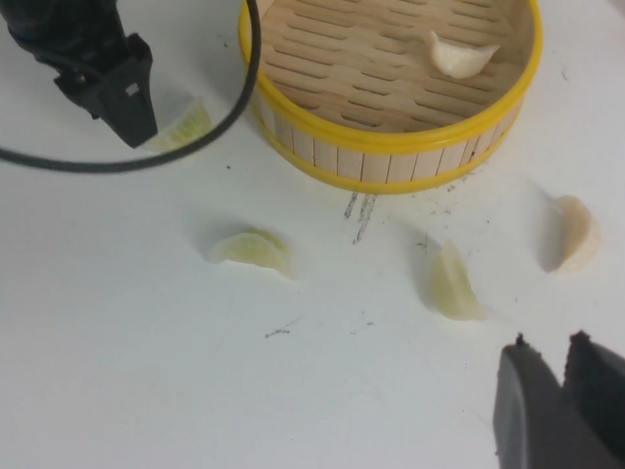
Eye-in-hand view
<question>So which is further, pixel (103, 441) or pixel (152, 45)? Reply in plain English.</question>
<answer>Comparing how far pixel (103, 441) and pixel (152, 45) are from the camera, the farther is pixel (152, 45).</answer>
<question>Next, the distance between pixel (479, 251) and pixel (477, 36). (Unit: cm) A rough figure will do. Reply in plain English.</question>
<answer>The segment joining pixel (479, 251) and pixel (477, 36) has a length of 18 centimetres.</answer>
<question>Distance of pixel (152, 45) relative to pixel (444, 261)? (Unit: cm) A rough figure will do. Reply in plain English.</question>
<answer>The actual distance between pixel (444, 261) and pixel (152, 45) is close to 32 centimetres.</answer>
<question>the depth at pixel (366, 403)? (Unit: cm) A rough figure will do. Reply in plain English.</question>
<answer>The estimated depth of pixel (366, 403) from the camera is 38 centimetres.</answer>
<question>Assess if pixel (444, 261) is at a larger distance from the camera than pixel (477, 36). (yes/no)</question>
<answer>no</answer>
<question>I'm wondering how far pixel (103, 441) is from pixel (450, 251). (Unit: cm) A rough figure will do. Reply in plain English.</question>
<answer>The straight-line distance between pixel (450, 251) and pixel (103, 441) is 26 centimetres.</answer>
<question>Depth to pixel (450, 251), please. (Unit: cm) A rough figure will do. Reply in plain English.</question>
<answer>The camera sees pixel (450, 251) at a depth of 40 centimetres.</answer>
